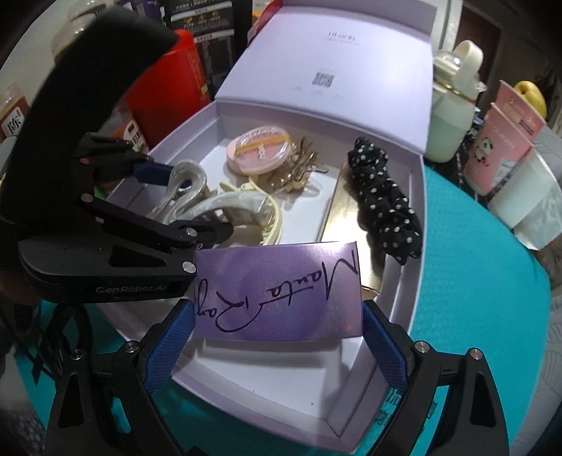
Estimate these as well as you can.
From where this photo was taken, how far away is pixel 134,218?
The z-distance from the camera to pixel 134,218 is 8.8 cm.
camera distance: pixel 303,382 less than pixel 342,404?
no
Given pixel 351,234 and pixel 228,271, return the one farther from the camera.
In terms of distance to the camera, between pixel 351,234 and pixel 228,271 the larger belongs to pixel 351,234.
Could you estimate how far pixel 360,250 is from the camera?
Along the camera's viewing axis, pixel 360,250 is 12.4 cm out.
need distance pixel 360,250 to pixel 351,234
The Euclidean distance from pixel 360,250 to pixel 351,234 measures 1.2 cm.
